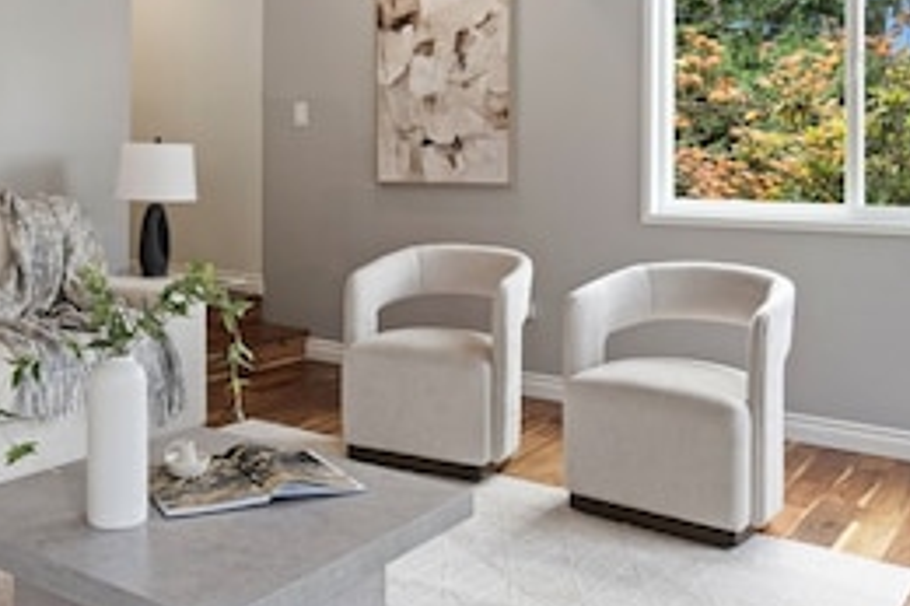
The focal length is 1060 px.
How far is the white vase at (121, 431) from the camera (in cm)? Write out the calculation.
Endpoints: (117, 355), (117, 531)
Physical span ≈ 35.9 cm
Span in the image = 531 - 355 = 176 px
Depth = focal length · physical span / span in the image = 1060 · 35.9 / 176 = 216.2 cm
